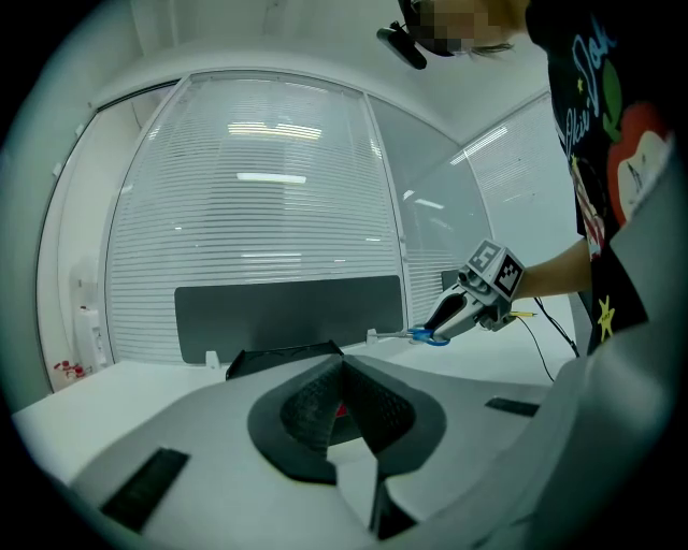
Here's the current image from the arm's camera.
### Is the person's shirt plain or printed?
Printed

### Camera-to-point x=275, y=220 range? (in m) Number only.
0.54

### What is the depth value of the point at x=282, y=356? (in m) Number only.
0.35

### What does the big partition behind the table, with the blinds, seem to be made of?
It seems to be made of glass panes in a frame.

### What is the depth value of point x=349, y=187? (in m) Number only.
0.67

### So how far away from us is point x=333, y=127 in this picture? (in m) Number only.
0.70

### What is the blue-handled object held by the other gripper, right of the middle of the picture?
A pair of scissors

